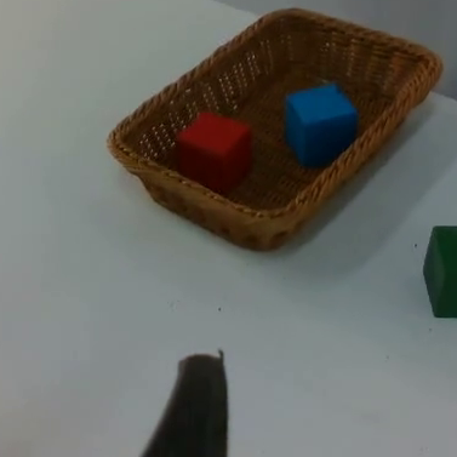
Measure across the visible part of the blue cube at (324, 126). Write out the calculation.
True size ≈ 6.4 cm
Edge pixels: (286, 126), (358, 126)
Size in the image = 358 - 286 = 72 px
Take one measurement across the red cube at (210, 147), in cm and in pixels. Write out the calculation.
True size ≈ 7.1 cm
Edge pixels: (181, 133), (249, 167)
Size in the image = √((249 - 181)² + (167 - 133)²) = 76 px
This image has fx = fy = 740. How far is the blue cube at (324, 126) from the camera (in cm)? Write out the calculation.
Depth = focal length · true size / size in the image = 740 · 6.4 / 72 = 65.8 cm
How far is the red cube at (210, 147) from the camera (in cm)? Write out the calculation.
Depth = focal length · true size / size in the image = 740 · 7.1 / 76 = 69.1 cm
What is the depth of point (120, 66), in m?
0.852
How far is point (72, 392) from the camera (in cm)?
52.8
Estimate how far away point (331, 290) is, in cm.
58.3
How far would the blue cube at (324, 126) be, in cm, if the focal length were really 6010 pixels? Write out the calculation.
Depth = focal length · true size / size in the image = 6010 · 6.4 / 72 = 534.2 cm
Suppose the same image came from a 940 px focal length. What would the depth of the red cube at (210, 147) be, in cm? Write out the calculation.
Depth = focal length · true size / size in the image = 940 · 7.1 / 76 = 87.8 cm
